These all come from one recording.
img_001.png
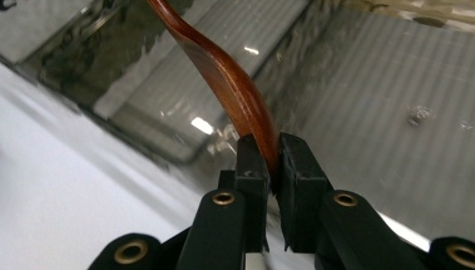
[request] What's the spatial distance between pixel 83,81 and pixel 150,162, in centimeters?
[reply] Around 10.6 cm.
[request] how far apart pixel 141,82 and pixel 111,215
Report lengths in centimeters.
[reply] Around 13.8 cm.
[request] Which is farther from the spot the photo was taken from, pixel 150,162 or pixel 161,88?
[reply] Pixel 161,88.
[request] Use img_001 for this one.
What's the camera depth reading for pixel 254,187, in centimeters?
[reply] Around 7.4 cm.
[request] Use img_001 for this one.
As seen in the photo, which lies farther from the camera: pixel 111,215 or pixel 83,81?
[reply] Pixel 83,81.
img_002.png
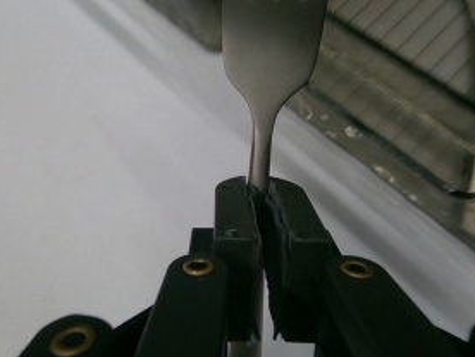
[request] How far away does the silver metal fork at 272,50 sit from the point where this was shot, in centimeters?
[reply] Around 9.4 cm.
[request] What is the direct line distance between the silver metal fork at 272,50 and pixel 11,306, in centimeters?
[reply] Around 17.5 cm.
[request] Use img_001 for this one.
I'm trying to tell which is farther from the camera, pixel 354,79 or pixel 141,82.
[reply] Pixel 141,82.
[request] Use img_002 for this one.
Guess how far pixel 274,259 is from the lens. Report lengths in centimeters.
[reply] Around 8.4 cm.
